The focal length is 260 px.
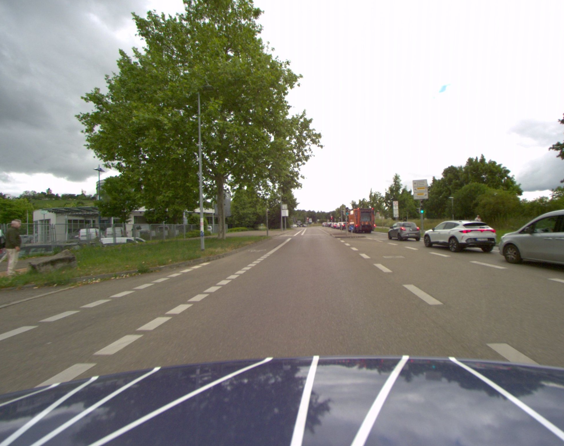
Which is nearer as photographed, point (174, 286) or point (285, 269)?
point (174, 286)

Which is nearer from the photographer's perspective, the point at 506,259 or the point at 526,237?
the point at 526,237

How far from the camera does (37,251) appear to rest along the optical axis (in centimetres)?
1566

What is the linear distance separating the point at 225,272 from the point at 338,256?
17.9 ft

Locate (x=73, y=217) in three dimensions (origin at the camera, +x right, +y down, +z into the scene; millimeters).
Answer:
(-38922, -1101, 56283)

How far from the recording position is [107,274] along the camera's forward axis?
8966 millimetres

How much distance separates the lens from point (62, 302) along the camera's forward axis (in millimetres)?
6867

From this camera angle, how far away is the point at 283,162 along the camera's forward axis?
660 inches

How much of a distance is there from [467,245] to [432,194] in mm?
34046

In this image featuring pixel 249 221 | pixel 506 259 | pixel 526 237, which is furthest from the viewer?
pixel 249 221

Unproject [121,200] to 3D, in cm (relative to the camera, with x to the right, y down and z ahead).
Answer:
(-1879, -267, 3456)

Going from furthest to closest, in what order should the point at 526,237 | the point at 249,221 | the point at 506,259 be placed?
the point at 249,221 > the point at 506,259 > the point at 526,237

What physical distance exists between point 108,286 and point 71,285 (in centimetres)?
81

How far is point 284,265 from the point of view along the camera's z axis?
1032 centimetres

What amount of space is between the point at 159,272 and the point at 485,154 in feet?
131

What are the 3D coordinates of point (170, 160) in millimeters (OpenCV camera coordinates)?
(-5250, -3016, 13660)

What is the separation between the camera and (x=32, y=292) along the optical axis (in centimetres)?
773

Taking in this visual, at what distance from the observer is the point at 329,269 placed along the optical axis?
9.25 m

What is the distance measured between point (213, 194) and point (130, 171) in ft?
26.9

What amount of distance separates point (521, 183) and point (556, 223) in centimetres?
3364

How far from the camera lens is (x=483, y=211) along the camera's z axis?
2488cm

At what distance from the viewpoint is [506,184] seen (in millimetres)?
28998
